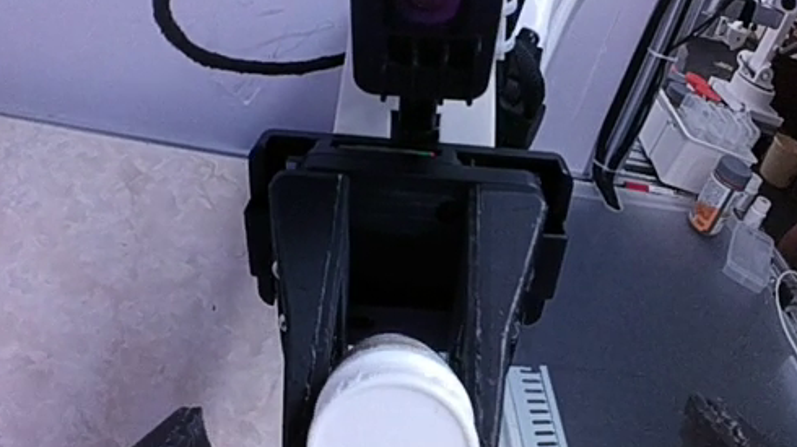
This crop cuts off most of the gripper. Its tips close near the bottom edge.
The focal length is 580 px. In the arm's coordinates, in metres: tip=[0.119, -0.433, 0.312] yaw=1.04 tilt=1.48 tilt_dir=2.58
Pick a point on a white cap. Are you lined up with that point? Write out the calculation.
White cap: pixel (392, 439)
Spot straight below the gripper: (446, 440)
Error right in the picture ≈ -0.011 m
Error up in the picture ≈ -0.005 m
Picture right, in the arm's axes = (cos(yaw), sin(yaw)) = (cos(1.04), sin(1.04)) = (0.506, 0.862)
Picture up, in the arm's axes = (-sin(yaw), cos(yaw)) = (-0.862, 0.506)
Move = error right * picture right + error up * picture up = -0.011 * (0.506, 0.862) + (-0.005) * (-0.862, 0.506) = (-0.001, -0.012) m
Target = tip + move = (0.119, -0.433) + (-0.001, -0.012) = (0.118, -0.445) m
Distance to move = sqrt((-0.001)^2 + (-0.012)^2) = 0.012 m
Lined up (within 0.02 m)? 0.012 < 0.02, so yes
